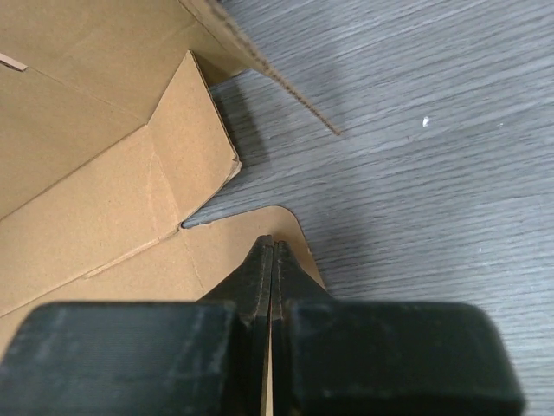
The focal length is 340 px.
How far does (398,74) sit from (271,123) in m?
0.058

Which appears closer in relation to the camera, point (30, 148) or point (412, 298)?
point (412, 298)

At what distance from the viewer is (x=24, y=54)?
0.116m

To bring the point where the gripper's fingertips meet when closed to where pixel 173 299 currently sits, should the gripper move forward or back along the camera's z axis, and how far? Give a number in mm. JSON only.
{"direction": "forward", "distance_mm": 23}

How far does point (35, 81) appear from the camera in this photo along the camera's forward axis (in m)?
0.128

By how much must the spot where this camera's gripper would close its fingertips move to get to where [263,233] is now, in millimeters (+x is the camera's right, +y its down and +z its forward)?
(-4, -6, 7)

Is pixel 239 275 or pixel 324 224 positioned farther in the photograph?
pixel 324 224

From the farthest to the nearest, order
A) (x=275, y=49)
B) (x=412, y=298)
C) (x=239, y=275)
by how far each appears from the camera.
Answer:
(x=275, y=49) → (x=412, y=298) → (x=239, y=275)

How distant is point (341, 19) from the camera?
0.148 m

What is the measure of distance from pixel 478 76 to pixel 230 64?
0.105 meters

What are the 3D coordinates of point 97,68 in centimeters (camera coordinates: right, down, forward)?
(-7.2, -5.5, 13.3)

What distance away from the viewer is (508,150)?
0.123 m

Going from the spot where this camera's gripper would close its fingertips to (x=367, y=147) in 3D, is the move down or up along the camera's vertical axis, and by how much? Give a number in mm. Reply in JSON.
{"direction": "up", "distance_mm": 43}

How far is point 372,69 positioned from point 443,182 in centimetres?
5.5

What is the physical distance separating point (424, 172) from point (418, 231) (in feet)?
0.078

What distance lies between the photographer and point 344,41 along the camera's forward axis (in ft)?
0.483

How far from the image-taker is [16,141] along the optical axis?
156mm

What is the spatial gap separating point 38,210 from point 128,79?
11.9 cm

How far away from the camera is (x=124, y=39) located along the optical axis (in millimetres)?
125

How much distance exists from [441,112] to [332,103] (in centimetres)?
4.4

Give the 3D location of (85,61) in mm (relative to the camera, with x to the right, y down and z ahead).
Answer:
(-74, -56, 128)

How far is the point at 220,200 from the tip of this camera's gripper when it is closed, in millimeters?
37

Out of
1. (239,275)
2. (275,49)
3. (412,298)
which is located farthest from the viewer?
(275,49)

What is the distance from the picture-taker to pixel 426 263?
0.132 metres

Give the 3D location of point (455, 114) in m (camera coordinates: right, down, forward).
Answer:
(0.069, -0.036, 0.130)

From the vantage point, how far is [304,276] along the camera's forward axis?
102 millimetres

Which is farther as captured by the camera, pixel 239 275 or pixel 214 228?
pixel 214 228
